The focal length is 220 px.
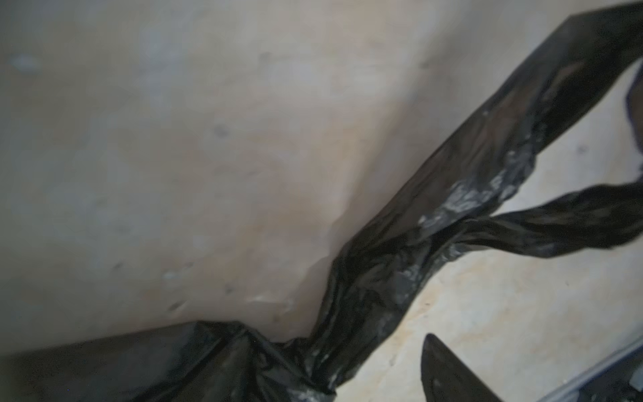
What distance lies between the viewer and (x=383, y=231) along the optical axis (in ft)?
0.306

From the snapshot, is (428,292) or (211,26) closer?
(211,26)

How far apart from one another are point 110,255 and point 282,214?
2.11 inches

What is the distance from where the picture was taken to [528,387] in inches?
8.20

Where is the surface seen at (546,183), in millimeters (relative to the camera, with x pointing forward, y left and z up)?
(125, -122, 14)

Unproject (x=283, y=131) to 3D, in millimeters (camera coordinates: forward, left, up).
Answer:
(74, 14, 24)

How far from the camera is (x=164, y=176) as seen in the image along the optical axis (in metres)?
0.067

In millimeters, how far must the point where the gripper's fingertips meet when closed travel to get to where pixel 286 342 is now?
20

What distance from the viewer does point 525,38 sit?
0.092 metres

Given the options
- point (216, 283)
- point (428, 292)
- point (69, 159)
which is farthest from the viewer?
point (428, 292)

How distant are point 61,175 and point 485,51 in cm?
14.5

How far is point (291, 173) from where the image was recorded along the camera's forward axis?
7.9 cm

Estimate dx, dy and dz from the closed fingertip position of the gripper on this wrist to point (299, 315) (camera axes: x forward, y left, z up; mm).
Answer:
(4, 13, 7)

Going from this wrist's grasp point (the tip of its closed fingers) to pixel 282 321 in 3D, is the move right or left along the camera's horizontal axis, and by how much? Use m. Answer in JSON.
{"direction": "left", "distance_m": 0.020}

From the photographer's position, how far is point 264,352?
0.093 m

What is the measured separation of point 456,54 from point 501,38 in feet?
0.071

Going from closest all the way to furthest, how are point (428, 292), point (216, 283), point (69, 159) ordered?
1. point (69, 159)
2. point (216, 283)
3. point (428, 292)

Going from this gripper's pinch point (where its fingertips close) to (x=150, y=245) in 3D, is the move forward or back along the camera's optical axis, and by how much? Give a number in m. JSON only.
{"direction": "back", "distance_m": 0.023}

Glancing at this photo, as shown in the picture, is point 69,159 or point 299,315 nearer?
point 69,159

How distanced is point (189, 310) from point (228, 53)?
82 mm

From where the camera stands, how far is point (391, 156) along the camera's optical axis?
0.090m

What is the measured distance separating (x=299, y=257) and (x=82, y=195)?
2.65 inches

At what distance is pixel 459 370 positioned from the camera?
2.77 inches

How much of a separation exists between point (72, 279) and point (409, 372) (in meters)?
0.165

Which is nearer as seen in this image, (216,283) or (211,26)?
(211,26)

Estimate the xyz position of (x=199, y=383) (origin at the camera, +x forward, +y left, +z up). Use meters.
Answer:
(0.066, 0.038, -0.048)

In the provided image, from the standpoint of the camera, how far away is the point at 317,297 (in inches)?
3.91
